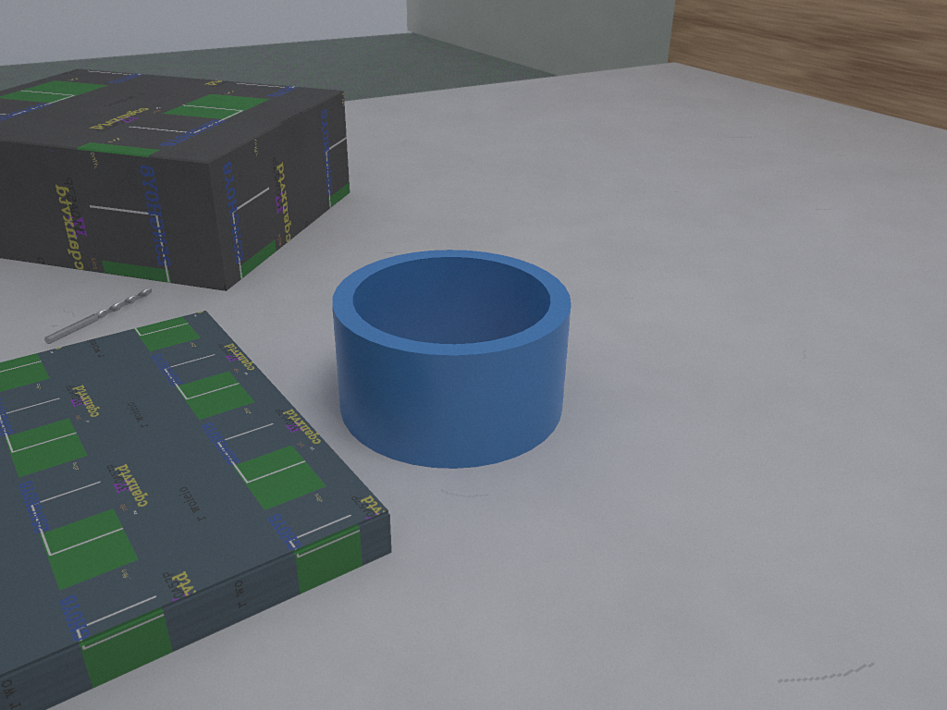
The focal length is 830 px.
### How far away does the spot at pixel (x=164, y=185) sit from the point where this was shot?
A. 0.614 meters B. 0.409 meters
B. 0.409 meters

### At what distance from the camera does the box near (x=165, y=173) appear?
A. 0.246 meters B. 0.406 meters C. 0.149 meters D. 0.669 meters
B. 0.406 meters

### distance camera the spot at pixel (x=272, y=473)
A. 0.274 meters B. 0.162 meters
A. 0.274 meters

